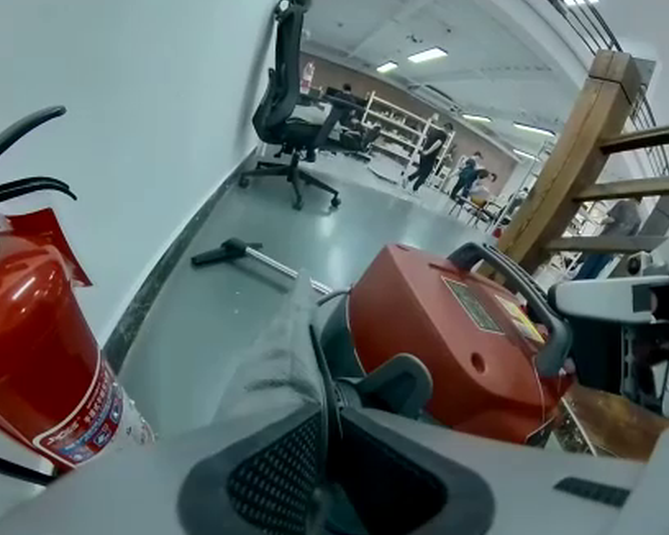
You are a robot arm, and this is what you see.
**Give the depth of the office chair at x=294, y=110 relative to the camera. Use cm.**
116.3 cm.

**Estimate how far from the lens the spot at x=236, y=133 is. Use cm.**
119.0 cm.

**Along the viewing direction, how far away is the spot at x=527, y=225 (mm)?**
831 mm.

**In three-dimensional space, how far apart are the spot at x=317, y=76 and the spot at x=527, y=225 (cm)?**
576.4 cm.

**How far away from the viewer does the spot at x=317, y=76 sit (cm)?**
477.8 cm.

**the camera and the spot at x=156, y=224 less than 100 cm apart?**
Yes.

